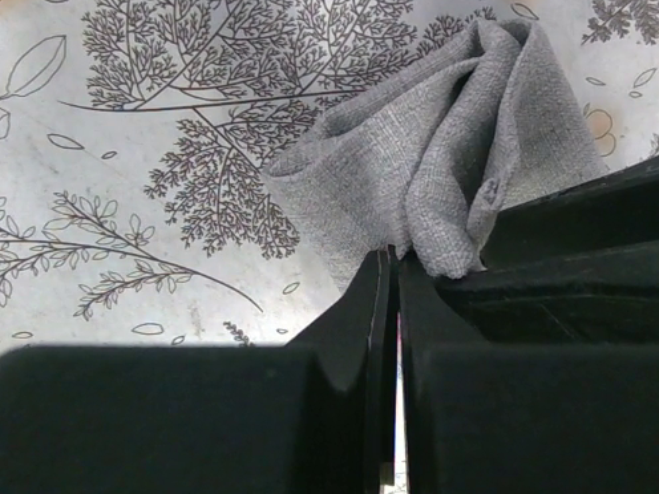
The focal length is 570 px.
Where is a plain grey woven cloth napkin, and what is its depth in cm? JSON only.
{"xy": [461, 140], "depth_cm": 13.8}
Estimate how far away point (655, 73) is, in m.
0.188
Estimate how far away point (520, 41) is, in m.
0.165
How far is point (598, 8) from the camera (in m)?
0.178
